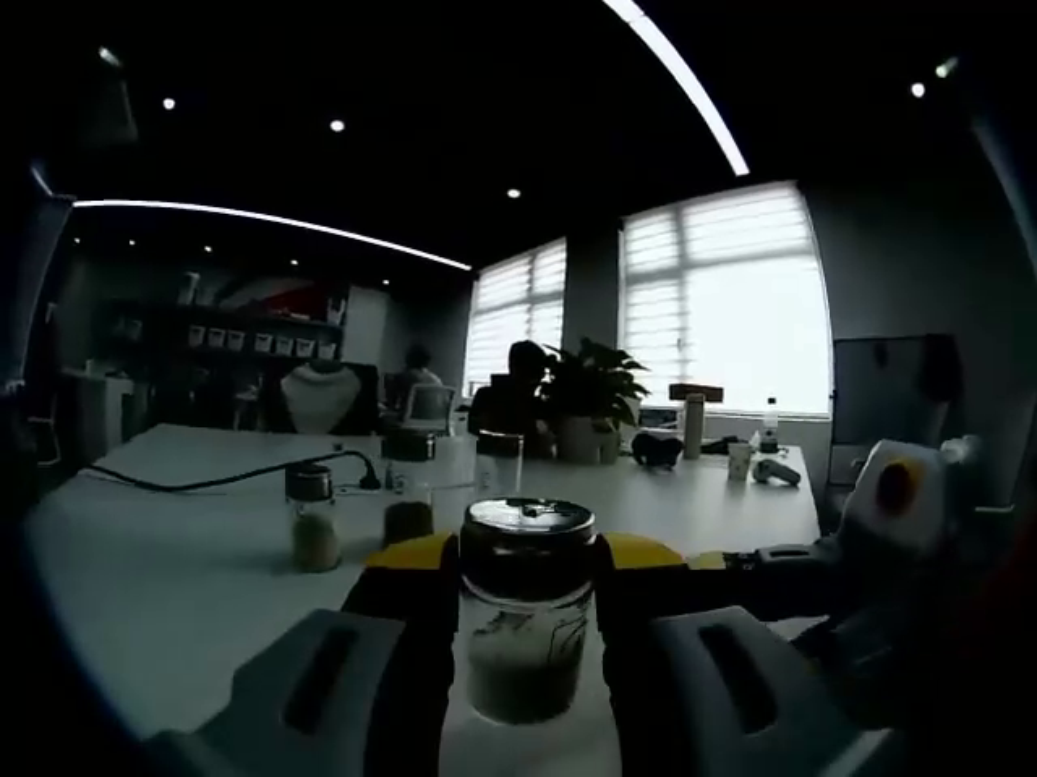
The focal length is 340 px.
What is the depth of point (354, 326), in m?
4.54
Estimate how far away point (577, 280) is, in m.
3.13
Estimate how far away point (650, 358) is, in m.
2.57
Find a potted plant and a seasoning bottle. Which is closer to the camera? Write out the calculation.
Potted plant: pixel (588, 389), depth ≈ 97.9 cm
Seasoning bottle: pixel (308, 481), depth ≈ 22.1 cm
Comparison: 22.1 < 97.9
Answer: seasoning bottle
